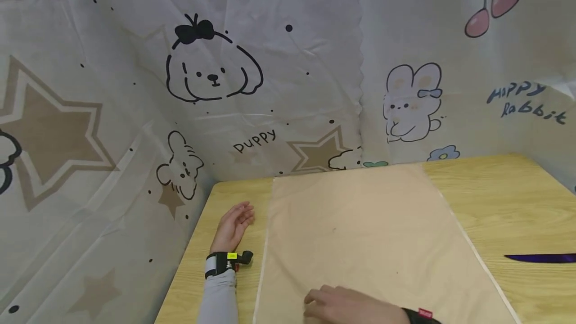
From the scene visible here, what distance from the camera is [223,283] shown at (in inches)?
18.99

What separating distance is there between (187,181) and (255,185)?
0.707ft

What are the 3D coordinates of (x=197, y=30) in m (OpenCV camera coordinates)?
(-0.192, -0.294, 0.449)

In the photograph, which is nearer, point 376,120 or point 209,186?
point 376,120

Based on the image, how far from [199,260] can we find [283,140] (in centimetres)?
43.0

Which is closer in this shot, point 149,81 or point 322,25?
point 322,25

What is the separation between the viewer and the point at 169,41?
0.465 meters

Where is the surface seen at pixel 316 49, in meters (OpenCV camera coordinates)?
(0.049, -0.266, 0.475)

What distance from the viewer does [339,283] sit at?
1.581 feet

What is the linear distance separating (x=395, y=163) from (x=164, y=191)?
0.695 meters

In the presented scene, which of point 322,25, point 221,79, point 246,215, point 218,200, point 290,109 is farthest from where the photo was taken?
point 218,200

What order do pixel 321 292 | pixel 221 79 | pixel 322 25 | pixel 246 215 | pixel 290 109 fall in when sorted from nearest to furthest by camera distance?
pixel 321 292
pixel 322 25
pixel 221 79
pixel 290 109
pixel 246 215

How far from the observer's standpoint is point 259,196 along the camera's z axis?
2.398 ft

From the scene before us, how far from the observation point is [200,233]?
2.182 feet

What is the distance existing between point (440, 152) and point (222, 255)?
0.696 metres

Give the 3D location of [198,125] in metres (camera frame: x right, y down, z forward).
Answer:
(-0.269, -0.116, 0.635)

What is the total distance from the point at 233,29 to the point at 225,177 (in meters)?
0.523

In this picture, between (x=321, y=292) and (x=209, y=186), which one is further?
(x=209, y=186)

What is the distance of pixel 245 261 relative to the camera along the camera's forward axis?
52.7 cm

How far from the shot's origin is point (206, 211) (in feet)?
2.372

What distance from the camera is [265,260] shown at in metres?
0.558

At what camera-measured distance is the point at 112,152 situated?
1.537 ft

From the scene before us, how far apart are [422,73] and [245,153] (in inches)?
20.77
